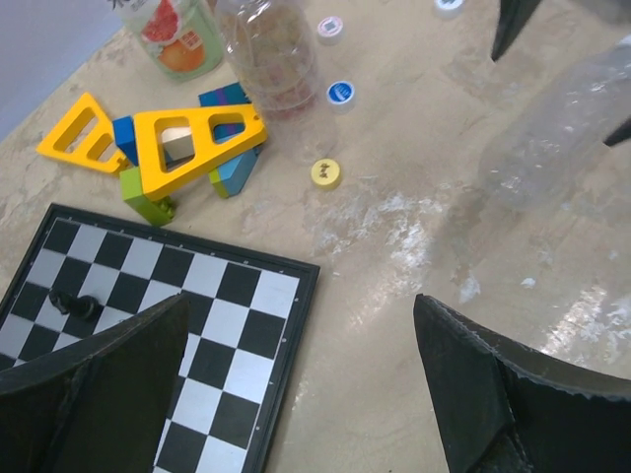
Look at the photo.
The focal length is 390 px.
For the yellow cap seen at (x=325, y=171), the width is 1.1 inches.
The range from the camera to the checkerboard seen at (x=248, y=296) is 13.4 inches.
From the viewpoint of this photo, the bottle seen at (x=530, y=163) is 13.7 inches away.
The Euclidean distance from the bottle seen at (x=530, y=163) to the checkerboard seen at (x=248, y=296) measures 11.1 inches.
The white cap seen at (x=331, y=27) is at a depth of 17.1 inches.
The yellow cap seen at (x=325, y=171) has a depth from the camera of 14.8 inches.
